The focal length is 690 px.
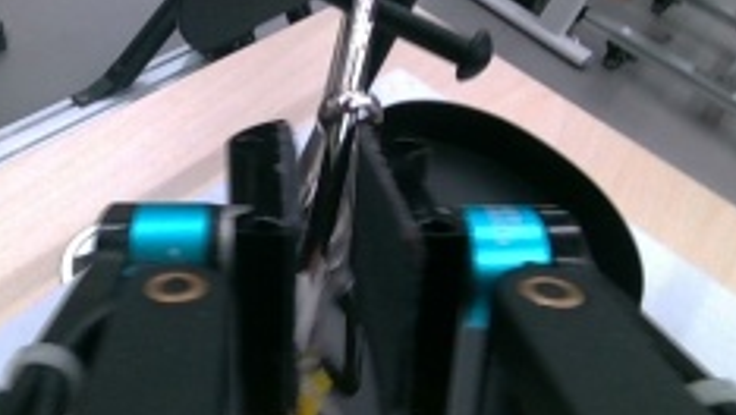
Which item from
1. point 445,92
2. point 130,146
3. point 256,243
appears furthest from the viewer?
point 445,92

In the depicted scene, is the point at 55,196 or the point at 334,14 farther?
the point at 334,14

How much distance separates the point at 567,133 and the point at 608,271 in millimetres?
156

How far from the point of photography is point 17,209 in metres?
0.293

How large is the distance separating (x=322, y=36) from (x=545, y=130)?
0.165 meters

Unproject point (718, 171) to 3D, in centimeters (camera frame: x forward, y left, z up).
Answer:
(178.9, -82.8, 9.4)

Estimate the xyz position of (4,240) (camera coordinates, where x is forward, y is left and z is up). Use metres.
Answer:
(0.281, 0.159, -0.015)

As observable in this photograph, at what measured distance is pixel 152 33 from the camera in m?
1.201

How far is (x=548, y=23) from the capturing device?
196.5cm

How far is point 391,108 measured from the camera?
0.361 meters

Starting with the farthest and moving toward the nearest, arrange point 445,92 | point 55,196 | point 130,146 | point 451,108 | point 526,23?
point 526,23
point 445,92
point 451,108
point 130,146
point 55,196

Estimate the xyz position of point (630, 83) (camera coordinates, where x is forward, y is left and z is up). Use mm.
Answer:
(1953, -696, 341)

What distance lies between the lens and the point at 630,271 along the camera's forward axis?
350mm

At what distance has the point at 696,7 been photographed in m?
2.350

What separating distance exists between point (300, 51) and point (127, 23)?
3.575 feet

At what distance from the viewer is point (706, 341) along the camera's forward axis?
1.215 feet

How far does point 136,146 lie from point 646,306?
0.889ft

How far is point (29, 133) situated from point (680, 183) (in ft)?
3.233

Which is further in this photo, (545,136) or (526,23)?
(526,23)

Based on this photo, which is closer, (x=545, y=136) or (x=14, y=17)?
(x=545, y=136)

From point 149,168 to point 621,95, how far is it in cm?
175.4

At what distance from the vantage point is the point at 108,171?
32.6 centimetres

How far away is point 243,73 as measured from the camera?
416 mm
